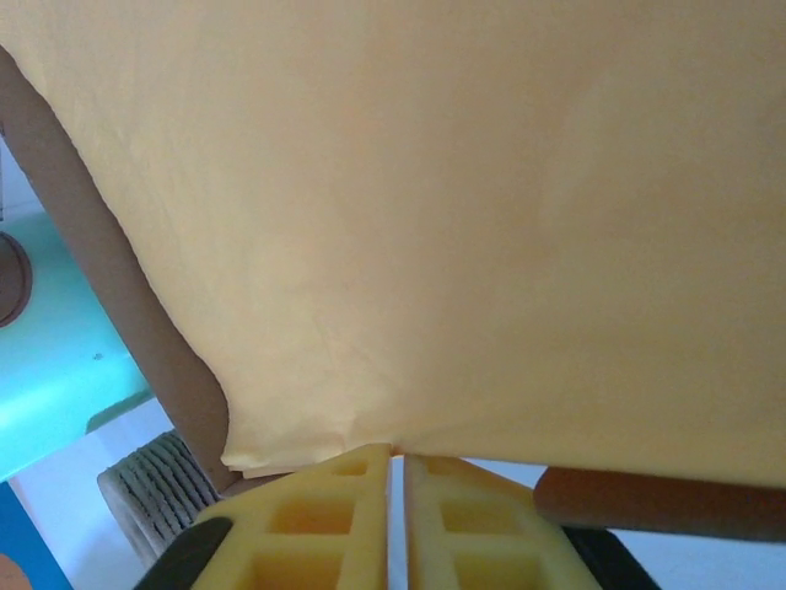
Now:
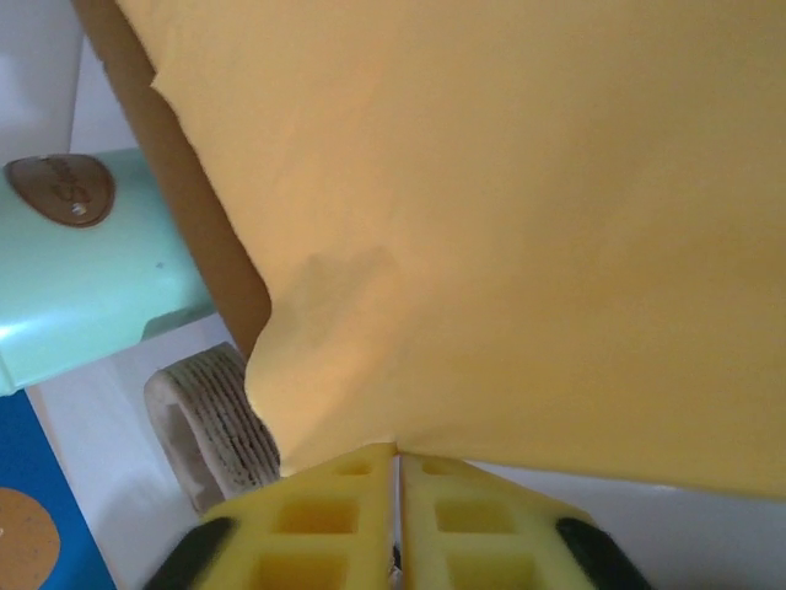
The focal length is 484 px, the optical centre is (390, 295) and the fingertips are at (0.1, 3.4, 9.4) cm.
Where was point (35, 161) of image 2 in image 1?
out of view
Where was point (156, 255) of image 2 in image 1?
[91, 345]
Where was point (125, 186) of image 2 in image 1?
[42, 266]
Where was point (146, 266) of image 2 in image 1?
[82, 357]
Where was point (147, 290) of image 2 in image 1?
[87, 383]
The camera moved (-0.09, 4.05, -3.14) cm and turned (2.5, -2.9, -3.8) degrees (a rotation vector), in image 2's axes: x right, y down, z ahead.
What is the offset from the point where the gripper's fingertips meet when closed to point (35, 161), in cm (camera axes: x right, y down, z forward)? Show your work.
Same point in image 1: out of view, so can't triangulate
Depth by eye ~ 22.3 cm
Right of the camera ~ -16.6 cm
Down from the camera ~ -6.2 cm
From the fingertips = (right, down, depth) - fingertips = (-16.6, -6.2, 22.3) - (0.1, 3.4, 9.4) = (-16.7, -9.6, 12.9) cm
Would the fingertips close on that exact spot? no
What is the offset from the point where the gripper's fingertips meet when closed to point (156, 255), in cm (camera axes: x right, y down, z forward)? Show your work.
Same point in image 1: (91, 345)
Lens distortion: small
Without the rotation = (91, 345) rotated by (-2.5, 2.9, 3.8) degrees = (119, 346)
Parallax in y = 346 - 255 = 91 px
Pixels from centre = 346 - 295 = 51 px
Depth = (focal length * move down - pixels from centre * move ahead) / parallax = (484 * 4.05 - 51 * (-3.14)) / 91 = (1960.2 - (-160.14)) / 91 = 2120.34 / 91 = 23.3 cm
Right of the camera = (x - centre x) * depth / focal length = (156 - 390) * 23.3 / 484 = -11.3 cm
Down from the camera = (y - centre y) * depth / focal length = (255 - 295) * 23.3 / 484 = -1.9 cm
From the fingertips = (right, down, depth) - fingertips = (-11.3, -1.9, 23.3) - (0.1, 3.4, 9.4) = (-11.4, -5.3, 13.9) cm
Would the fingertips close on that exact spot? no
